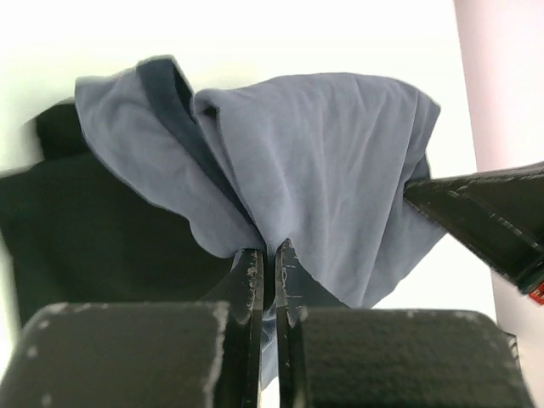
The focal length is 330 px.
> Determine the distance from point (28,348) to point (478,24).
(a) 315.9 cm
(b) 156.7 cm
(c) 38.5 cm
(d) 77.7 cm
d
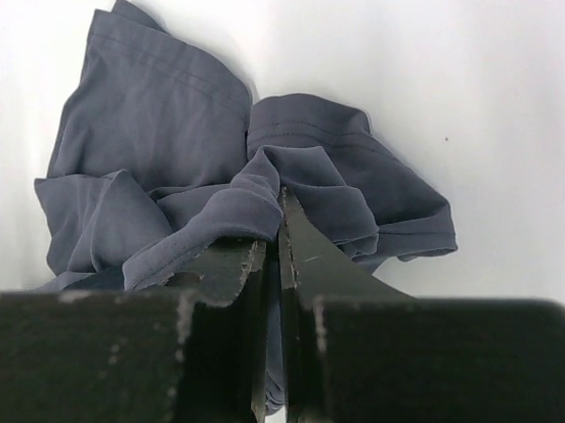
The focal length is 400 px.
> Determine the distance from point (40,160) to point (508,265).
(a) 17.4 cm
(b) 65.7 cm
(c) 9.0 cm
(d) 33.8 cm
d
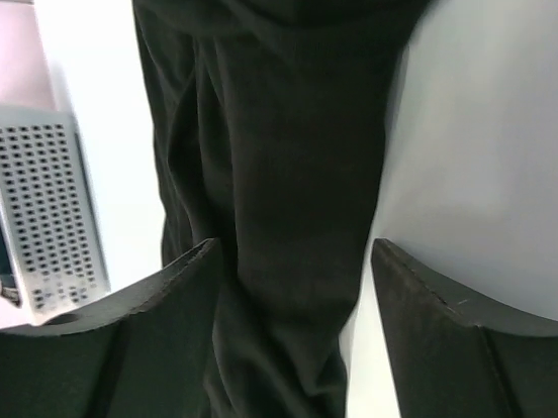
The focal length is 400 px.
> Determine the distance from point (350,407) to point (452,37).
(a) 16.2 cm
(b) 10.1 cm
a
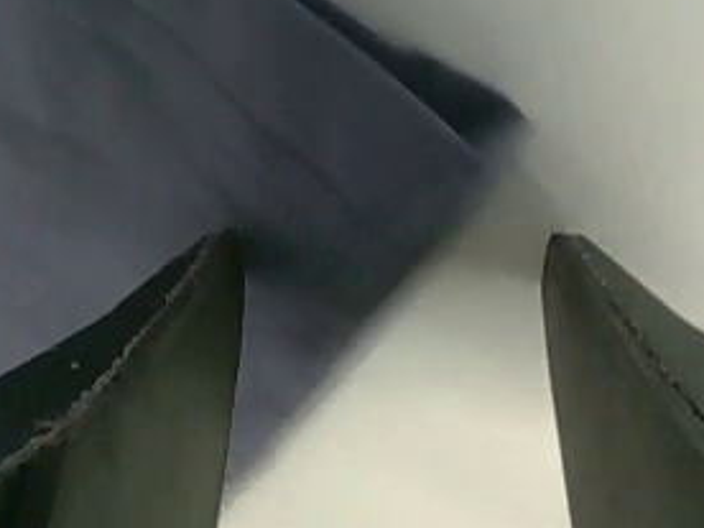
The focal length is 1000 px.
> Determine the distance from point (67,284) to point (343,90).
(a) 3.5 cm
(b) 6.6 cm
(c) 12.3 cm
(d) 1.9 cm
b
